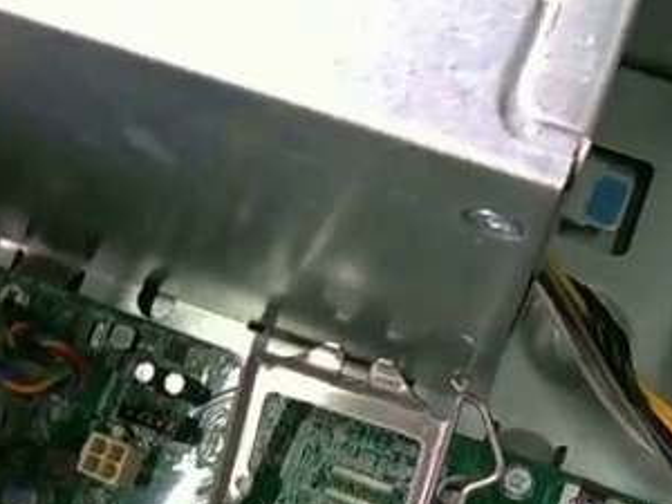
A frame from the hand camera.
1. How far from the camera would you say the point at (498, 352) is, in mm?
about 148 mm
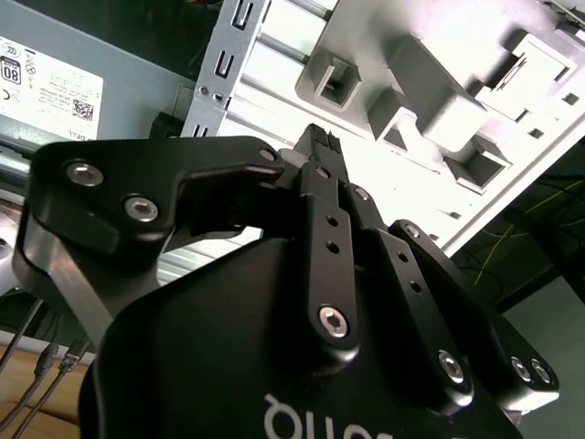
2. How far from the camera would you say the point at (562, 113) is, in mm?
about 349 mm
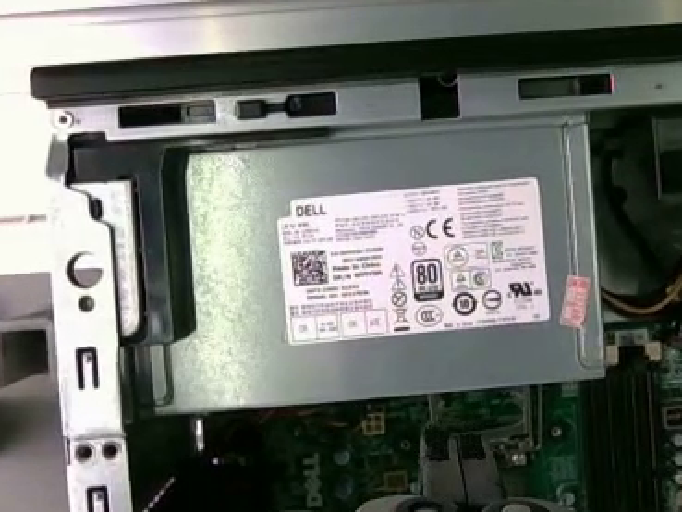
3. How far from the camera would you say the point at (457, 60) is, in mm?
about 202 mm
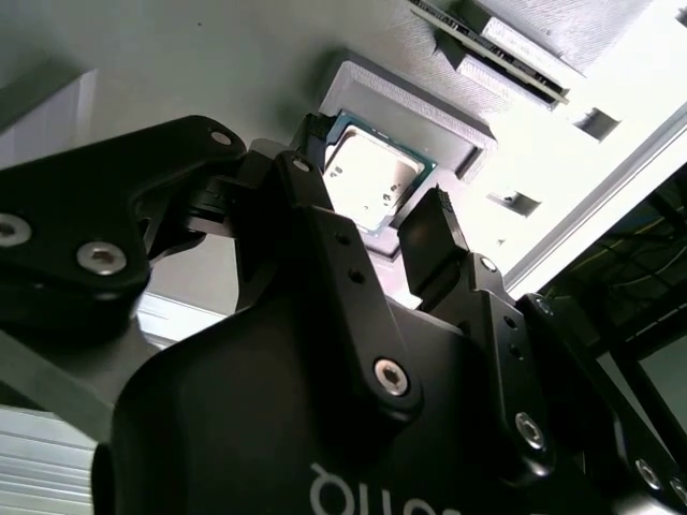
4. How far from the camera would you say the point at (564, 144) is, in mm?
about 160 mm
